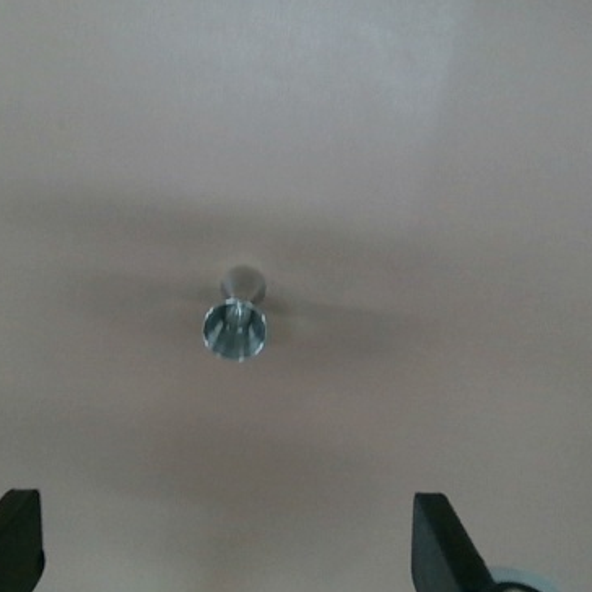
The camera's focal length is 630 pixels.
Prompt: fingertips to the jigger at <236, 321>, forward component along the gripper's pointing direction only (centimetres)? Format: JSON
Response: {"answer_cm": 31.3}

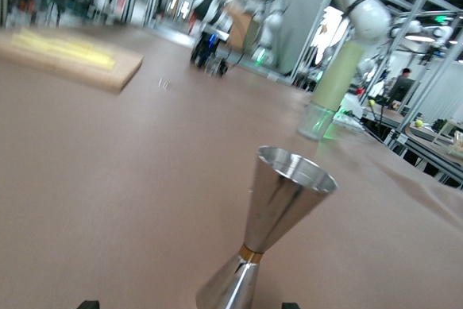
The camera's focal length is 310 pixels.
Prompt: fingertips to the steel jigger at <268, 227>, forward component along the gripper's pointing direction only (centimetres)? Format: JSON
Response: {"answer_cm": 1.1}

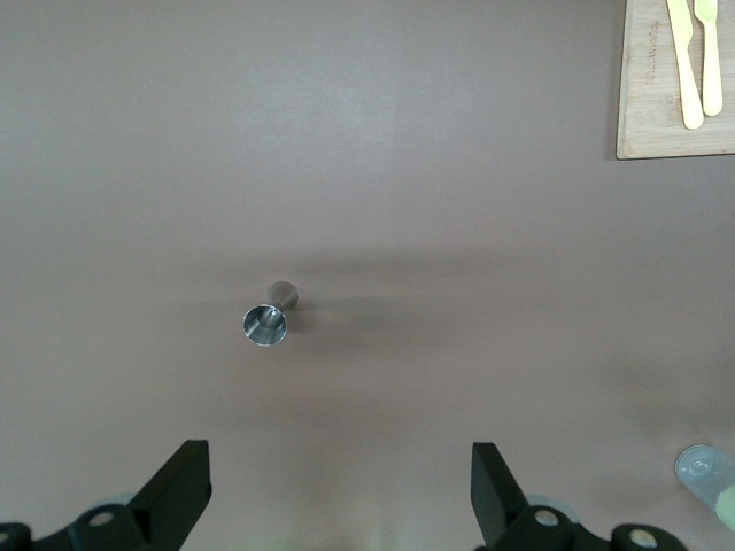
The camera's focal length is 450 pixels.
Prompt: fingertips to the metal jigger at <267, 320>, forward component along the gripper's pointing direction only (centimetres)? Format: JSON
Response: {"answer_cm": 32.4}

